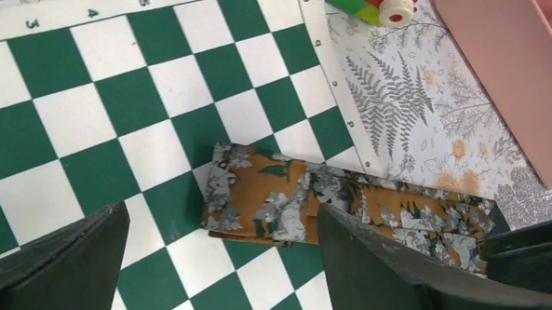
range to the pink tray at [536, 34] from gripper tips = 16 inches
